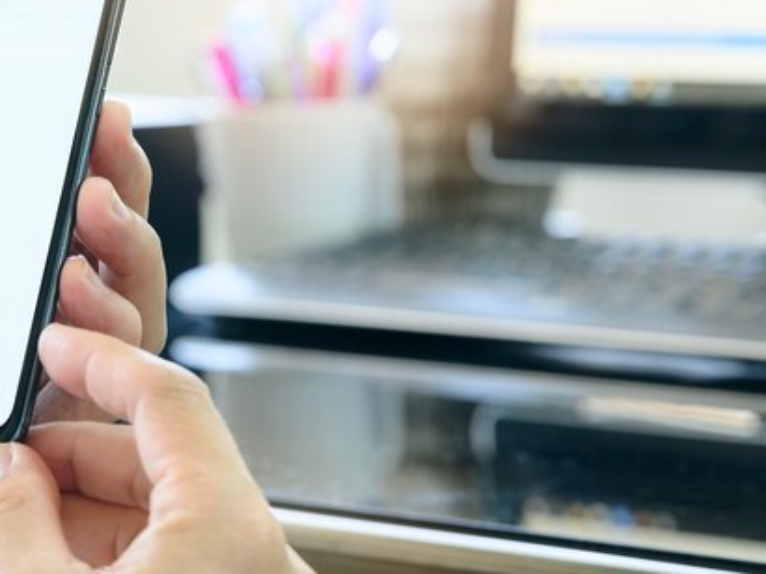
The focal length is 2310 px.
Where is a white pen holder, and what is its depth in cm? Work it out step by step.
Location: (299, 176)
Edge pixels: (204, 196), (399, 155)
Size in pixels = √((399 − 204)² + (196 − 155)²) = 199 px
Physical size ≈ 8.7 cm
Distance from the camera = focal length × physical size / size in pixels = 2310 × 8.7 / 199 = 101.0 cm
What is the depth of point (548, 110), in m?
0.961
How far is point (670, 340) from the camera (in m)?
0.764
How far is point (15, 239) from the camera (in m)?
0.608
